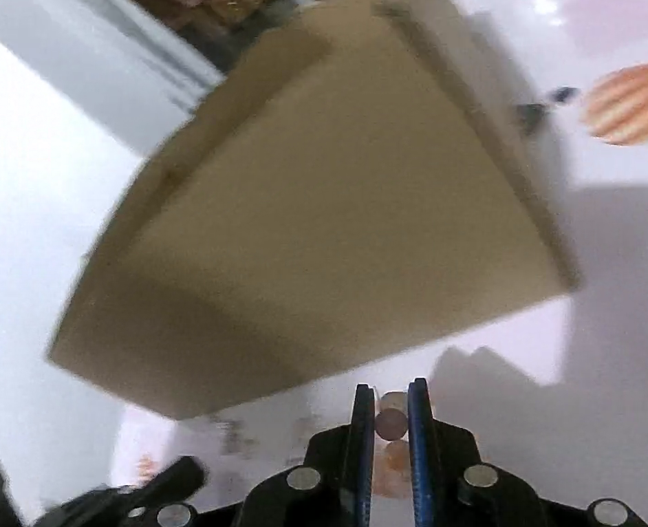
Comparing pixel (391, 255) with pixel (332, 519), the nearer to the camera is pixel (332, 519).
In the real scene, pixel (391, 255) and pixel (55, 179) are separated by one hundred sixty-four centimetres, point to point.
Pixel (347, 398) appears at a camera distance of seventeen centimetres.
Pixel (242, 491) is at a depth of nineteen centimetres.
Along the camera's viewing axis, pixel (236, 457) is twenty-one centimetres out.
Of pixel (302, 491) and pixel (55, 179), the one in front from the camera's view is pixel (302, 491).
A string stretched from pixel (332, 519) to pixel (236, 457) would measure sixteen centimetres.
